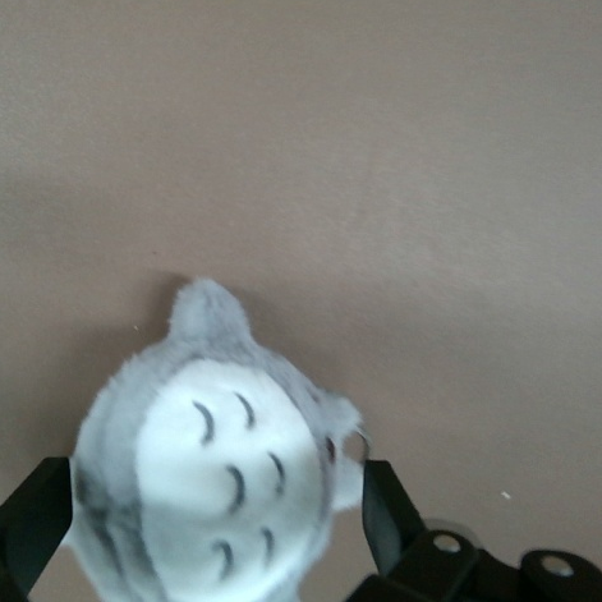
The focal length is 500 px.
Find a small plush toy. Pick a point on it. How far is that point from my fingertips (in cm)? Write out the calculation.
Where the fingertips would meet: pixel (217, 487), depth ≈ 16.4 cm
Small plush toy: pixel (214, 473), depth ≈ 13.5 cm
Forward = object depth - fingertip depth = 13.5 - 16.4 = -2.9 cm
Right of the fingertips ≈ 0.1 cm
Down from the fingertips ≈ -1.5 cm
Total distance = sqrt(forward^2 + right^2 + down^2) = sqrt((-2.9)^2 + 0.1^2 + (-1.5)^2) = 3.3 cm
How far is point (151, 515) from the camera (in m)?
0.133
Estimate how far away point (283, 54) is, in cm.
17.5
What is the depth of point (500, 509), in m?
0.222
